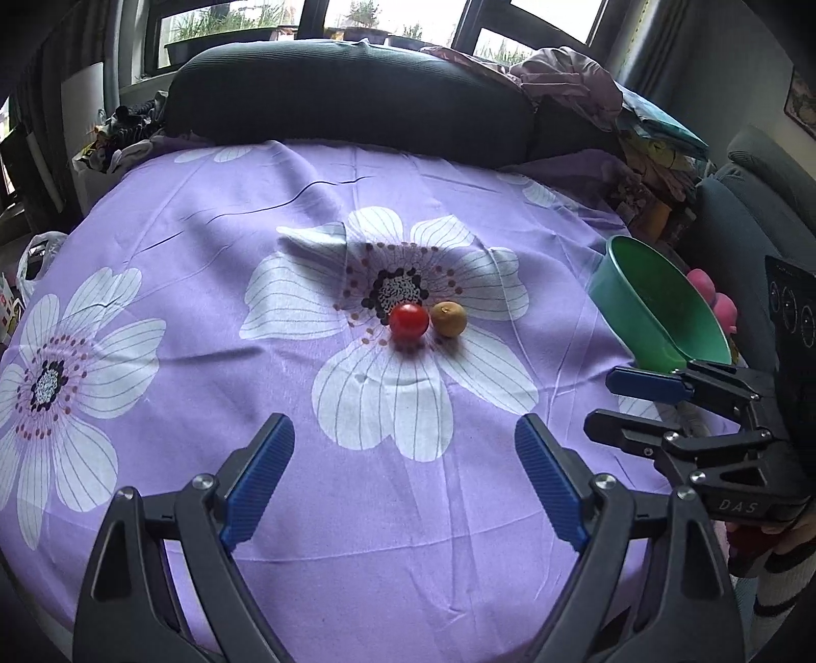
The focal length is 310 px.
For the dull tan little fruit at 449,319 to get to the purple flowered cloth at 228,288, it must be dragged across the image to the left.
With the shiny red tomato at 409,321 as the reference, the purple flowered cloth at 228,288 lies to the left in the picture.
